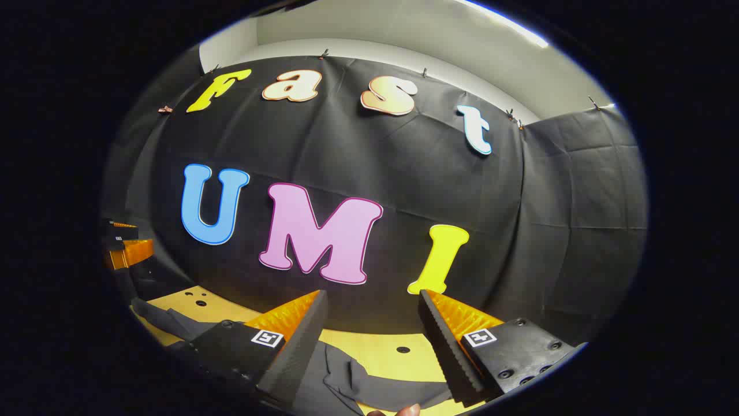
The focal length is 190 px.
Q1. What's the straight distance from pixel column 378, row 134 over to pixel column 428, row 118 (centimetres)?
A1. They're about 23.8 centimetres apart.

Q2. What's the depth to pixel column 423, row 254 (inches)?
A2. 22.9 inches from the camera.

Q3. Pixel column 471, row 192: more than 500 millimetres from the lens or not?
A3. Yep

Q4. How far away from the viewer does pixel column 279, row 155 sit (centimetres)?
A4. About 52.9 centimetres from the camera.

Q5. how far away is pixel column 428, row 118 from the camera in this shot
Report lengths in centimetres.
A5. 62.4 centimetres, roughly.

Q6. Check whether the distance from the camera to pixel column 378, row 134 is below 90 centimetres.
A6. Yep

